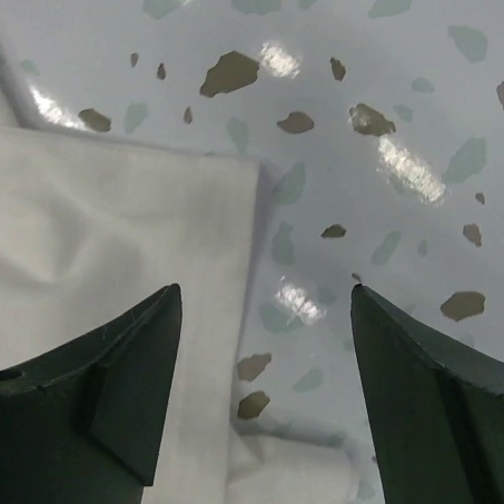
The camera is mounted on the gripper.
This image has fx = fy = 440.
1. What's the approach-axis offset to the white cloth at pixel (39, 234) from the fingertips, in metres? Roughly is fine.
0.05 m
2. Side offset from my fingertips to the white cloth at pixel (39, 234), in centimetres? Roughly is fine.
left 10 cm
